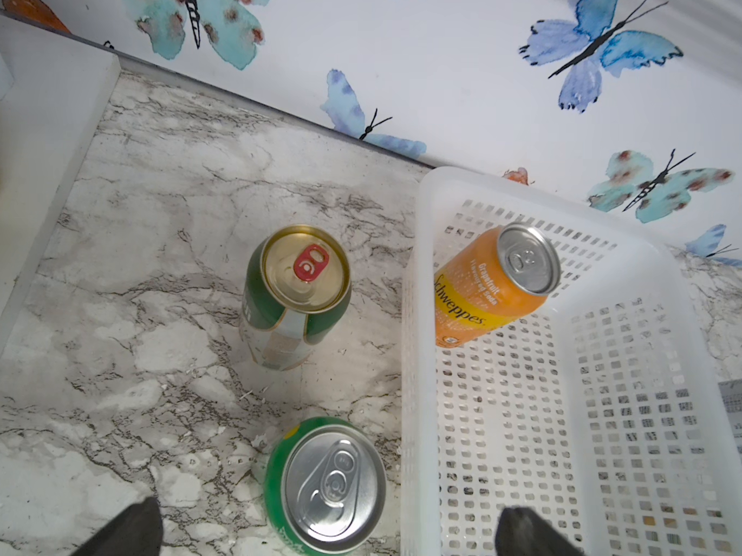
(1) Measuring how far the orange can at x=498, y=279 is from the green can at x=324, y=484, with the tape's end hooked on the green can at x=324, y=484, which way does the tape run across the photo: right or left?
Solution: right
(2) If I flick the orange can at x=498, y=279 sideways toward whichever left-or-right border of the image is closest, does it go right or left?
Solution: right
